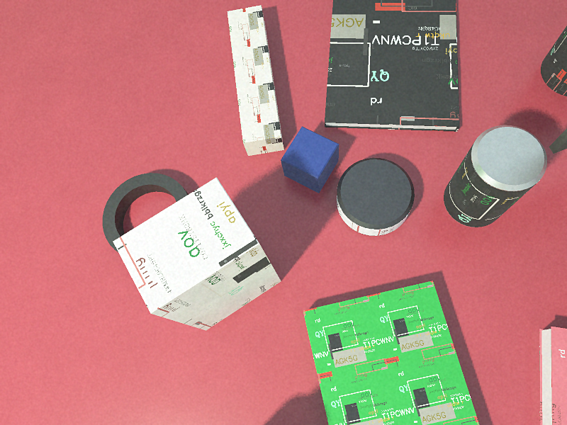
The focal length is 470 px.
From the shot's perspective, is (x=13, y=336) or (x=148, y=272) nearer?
(x=148, y=272)

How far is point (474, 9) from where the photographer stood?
0.621 meters

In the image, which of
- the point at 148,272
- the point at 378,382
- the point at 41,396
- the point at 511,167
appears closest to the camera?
the point at 148,272

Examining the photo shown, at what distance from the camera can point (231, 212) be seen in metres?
0.381

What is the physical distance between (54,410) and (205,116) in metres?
0.384

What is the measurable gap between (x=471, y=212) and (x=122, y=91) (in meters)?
0.467

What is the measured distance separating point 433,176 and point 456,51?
16.8 cm

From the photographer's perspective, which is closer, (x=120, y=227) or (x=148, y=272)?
(x=148, y=272)

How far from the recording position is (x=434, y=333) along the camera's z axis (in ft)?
1.540

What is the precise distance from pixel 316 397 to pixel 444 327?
0.150 m

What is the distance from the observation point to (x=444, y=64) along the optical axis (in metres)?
0.585

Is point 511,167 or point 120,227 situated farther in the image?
point 120,227

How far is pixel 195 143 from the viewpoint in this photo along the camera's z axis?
0.599m

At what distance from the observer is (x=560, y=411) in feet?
1.441

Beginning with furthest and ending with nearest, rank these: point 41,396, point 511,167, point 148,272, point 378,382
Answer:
point 41,396
point 378,382
point 511,167
point 148,272

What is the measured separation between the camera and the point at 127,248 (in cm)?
38.0

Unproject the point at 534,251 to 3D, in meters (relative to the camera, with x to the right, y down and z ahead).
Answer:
(0.276, 0.043, 0.515)

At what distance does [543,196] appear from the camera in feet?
1.750

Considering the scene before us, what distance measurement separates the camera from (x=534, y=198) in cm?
53.4

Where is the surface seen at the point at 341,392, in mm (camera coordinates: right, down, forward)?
(57, 177, 461)

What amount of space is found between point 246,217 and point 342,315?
16.5cm

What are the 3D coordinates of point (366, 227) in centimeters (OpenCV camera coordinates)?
(9.0, 1.6, 50.9)

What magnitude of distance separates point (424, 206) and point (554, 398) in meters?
0.228
